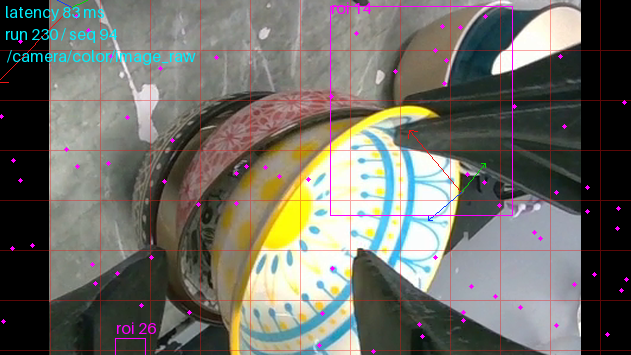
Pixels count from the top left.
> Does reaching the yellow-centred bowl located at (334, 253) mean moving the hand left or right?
Pretty sure it's right.
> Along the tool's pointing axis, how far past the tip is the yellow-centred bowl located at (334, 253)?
I'd say 50 mm.
